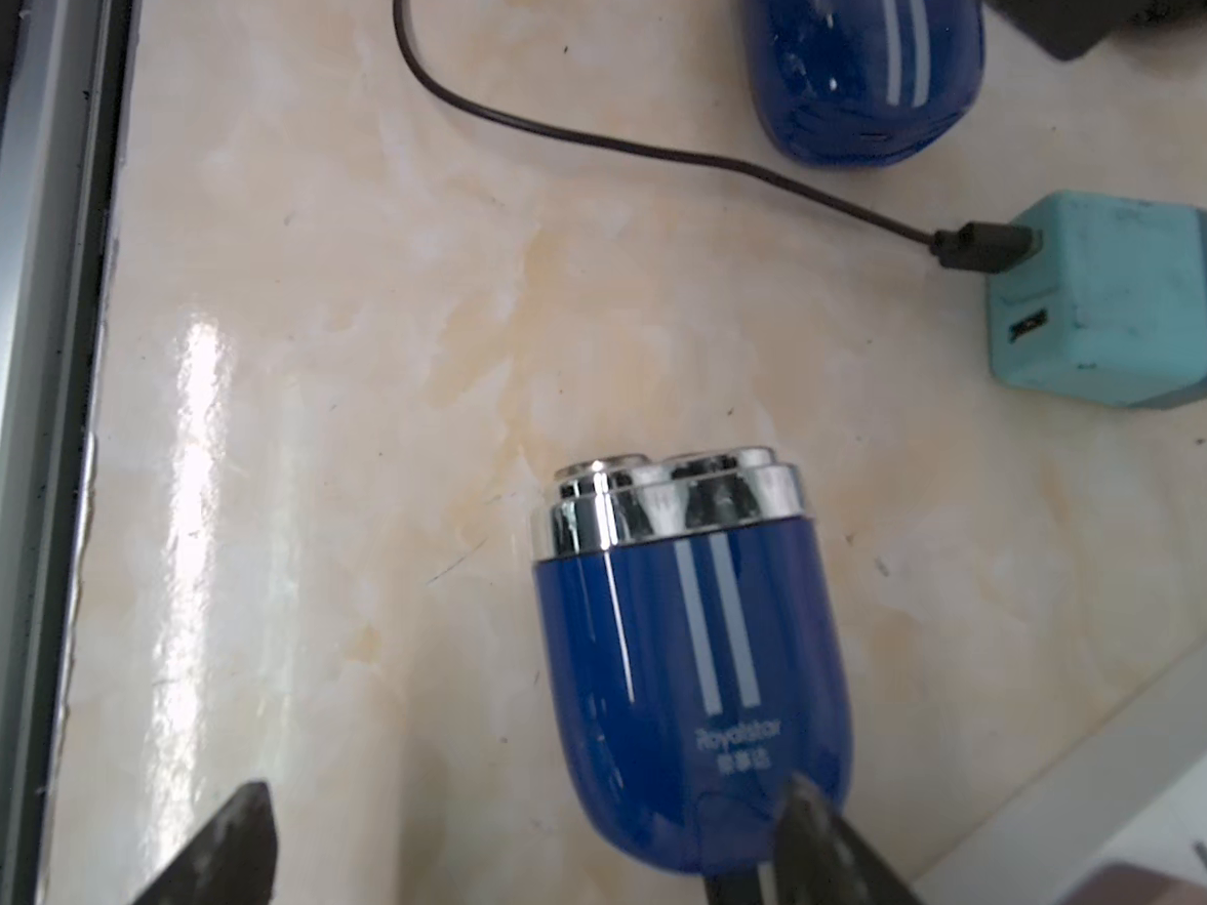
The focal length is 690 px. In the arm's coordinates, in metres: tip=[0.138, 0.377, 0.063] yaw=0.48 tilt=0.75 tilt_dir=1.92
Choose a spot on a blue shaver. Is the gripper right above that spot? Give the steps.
Blue shaver: at (685, 611)
Going straight down, the gripper lands at: (497, 771)
Error right in the image ≈ 0.030 m
Error up in the image ≈ 0.029 m
Image right, in the arm's axes = (cos(yaw), sin(yaw)) = (cos(0.48), sin(0.48)) = (0.887, 0.462)
Image up, in the arm's axes = (-sin(yaw), cos(yaw)) = (-0.462, 0.887)
Move = error right · image right + error up · image up = 0.030 · (0.887, 0.462) + 0.029 · (-0.462, 0.887) = (0.013, 0.040) m
Goal = tip + move = (0.138, 0.377) + (0.013, 0.040) = (0.151, 0.417) m
Length of the move = √(0.013² + 0.040²) = 0.042 m
Lined up (within 0.02 m)? 0.042 ≥ 0.02, so no
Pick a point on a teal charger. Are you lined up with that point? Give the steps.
Teal charger: at (1123, 317)
Going straight down, the gripper lands at: (497, 771)
Error right in the image ≈ 0.134 m
Error up in the image ≈ 0.089 m
Image right, in the arm's axes = (cos(yaw), sin(yaw)) = (cos(0.48), sin(0.48)) = (0.887, 0.462)
Image up, in the arm's axes = (-sin(yaw), cos(yaw)) = (-0.462, 0.887)
Move = error right · image right + error up · image up = 0.134 · (0.887, 0.462) + 0.089 · (-0.462, 0.887) = (0.078, 0.141) m
Goal = tip + move = (0.138, 0.377) + (0.078, 0.141) = (0.216, 0.518) m
Length of the move = √(0.078² + 0.141²) = 0.161 m
Lined up (within 0.02 m)? 0.161 ≥ 0.02, so no
